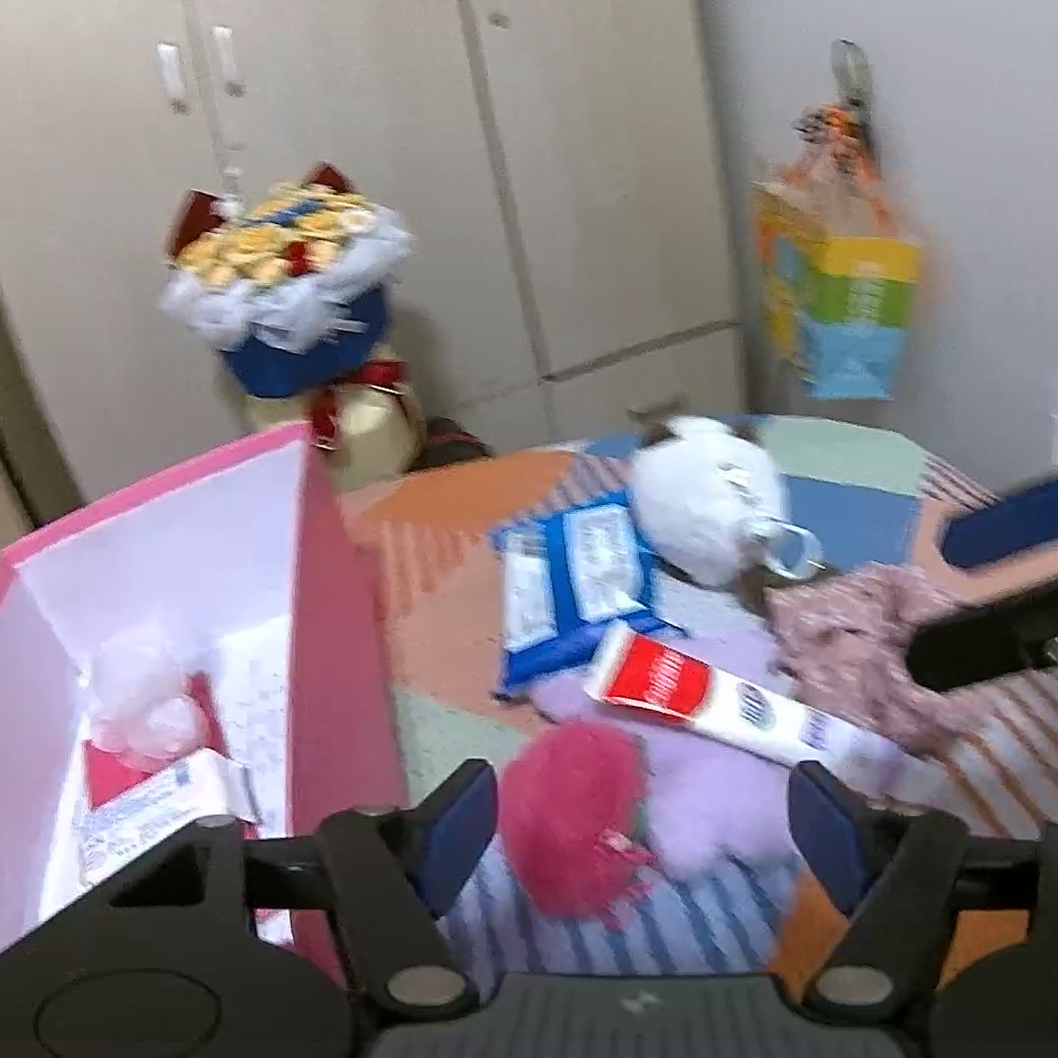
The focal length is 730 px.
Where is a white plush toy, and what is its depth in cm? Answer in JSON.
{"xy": [712, 500], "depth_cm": 32.9}
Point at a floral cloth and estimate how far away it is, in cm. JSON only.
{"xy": [863, 637], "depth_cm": 28.5}
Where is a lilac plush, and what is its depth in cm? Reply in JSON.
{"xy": [707, 794], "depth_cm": 23.9}
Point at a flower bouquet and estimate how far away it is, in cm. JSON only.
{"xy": [296, 285], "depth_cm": 59.7}
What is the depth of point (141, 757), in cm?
27.7
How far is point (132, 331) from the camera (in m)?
0.740
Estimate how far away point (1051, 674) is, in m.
0.289
